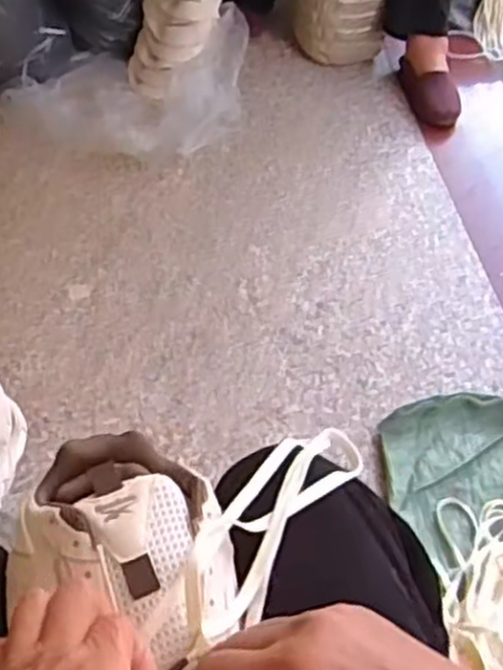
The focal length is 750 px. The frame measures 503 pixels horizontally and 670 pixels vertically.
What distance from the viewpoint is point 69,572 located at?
0.396 metres

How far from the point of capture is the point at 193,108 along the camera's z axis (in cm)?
125.6

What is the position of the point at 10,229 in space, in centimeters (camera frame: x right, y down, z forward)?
(-38.8, -16.9, 118.7)

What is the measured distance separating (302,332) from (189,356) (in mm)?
171

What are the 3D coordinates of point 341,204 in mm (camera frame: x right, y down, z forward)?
(155, -226, 1294)

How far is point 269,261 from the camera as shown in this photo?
1.192m

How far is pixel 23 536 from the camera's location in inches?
16.63

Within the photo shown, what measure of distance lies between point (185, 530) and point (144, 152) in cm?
99.8

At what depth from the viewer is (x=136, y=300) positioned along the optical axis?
111.3 centimetres

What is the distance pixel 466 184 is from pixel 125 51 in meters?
0.723

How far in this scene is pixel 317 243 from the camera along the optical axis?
122.7 cm

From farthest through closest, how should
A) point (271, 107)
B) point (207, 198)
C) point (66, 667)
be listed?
point (271, 107)
point (207, 198)
point (66, 667)

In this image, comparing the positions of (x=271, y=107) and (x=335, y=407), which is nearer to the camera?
(x=335, y=407)

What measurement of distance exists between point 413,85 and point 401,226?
1.200ft

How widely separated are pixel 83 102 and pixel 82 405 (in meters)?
0.659

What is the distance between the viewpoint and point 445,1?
1421 millimetres

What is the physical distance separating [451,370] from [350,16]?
2.641 feet

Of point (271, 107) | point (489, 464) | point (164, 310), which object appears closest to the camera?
point (489, 464)

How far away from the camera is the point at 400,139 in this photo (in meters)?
1.427

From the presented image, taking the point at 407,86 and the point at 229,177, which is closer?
the point at 229,177

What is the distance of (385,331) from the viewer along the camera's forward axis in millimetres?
1121

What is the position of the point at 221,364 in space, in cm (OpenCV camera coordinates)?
(-4.2, 4.0, 105.5)
